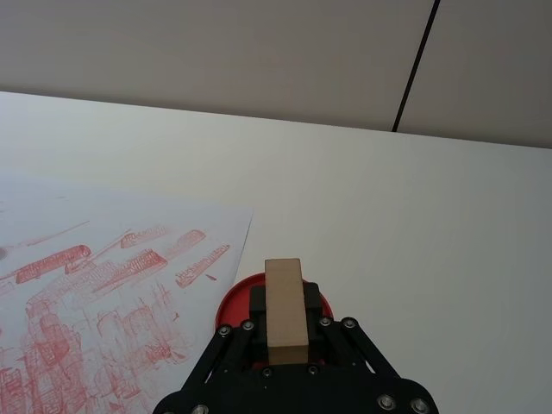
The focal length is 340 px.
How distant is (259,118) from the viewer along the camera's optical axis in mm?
340

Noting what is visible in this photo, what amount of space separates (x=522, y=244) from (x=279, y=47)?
0.251m

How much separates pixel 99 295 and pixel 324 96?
254 mm

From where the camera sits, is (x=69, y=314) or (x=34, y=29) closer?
(x=69, y=314)

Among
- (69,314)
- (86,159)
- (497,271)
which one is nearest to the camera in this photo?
(69,314)

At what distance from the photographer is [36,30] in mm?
328

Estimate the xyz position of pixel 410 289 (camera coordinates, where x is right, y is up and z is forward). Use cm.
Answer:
(8.6, -5.2, 21.5)

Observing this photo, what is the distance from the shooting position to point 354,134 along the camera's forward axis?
0.322 metres

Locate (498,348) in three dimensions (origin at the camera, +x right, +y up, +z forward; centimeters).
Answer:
(12.6, -8.0, 19.0)

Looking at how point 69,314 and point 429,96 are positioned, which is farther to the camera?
point 429,96

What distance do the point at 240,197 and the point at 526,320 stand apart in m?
0.204

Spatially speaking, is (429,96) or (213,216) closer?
(213,216)

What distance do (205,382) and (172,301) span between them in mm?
92

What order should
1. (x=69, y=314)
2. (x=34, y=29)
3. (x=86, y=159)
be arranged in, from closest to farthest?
(x=69, y=314)
(x=86, y=159)
(x=34, y=29)

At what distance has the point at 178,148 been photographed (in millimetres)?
307

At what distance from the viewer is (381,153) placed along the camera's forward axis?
30.4 cm

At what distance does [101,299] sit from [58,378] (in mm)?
45

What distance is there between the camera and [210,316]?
19.9 centimetres

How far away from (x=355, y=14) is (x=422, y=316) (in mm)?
235

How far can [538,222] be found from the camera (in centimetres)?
25.7

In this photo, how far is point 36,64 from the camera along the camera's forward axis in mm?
353

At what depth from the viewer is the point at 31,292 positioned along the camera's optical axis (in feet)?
0.675

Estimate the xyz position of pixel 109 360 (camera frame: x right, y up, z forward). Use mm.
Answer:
(-88, -82, 180)
